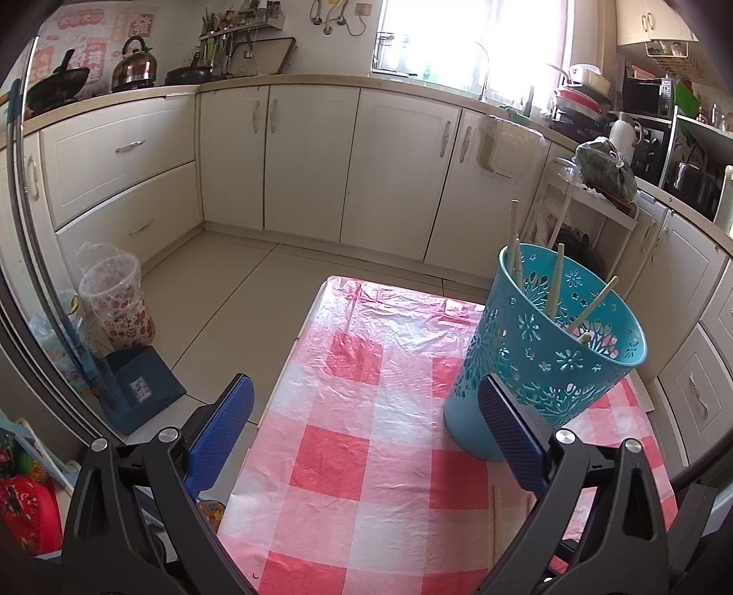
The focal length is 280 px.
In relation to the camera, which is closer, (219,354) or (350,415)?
(350,415)

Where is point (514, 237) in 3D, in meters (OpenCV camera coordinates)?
(0.103, -0.041, 0.171)

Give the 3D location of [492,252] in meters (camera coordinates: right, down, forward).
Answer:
(0.542, -0.190, 1.101)

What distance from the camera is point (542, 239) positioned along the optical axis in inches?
35.31

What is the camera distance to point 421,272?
1241 mm

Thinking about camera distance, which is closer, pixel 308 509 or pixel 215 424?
pixel 215 424

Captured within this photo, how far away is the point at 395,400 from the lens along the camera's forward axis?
0.251m

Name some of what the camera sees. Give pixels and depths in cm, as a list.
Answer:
- basket (527,362): 14.1 cm

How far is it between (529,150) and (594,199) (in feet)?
0.879

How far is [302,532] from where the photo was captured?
5.61 inches

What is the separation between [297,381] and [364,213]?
0.971m

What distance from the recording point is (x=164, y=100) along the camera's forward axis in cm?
68.7

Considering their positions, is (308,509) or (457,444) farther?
(457,444)

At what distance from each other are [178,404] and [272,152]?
98.7cm

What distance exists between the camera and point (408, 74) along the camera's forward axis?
1.166 m

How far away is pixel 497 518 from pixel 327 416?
177mm

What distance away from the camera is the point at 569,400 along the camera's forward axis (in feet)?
0.429

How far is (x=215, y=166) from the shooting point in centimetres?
107.3
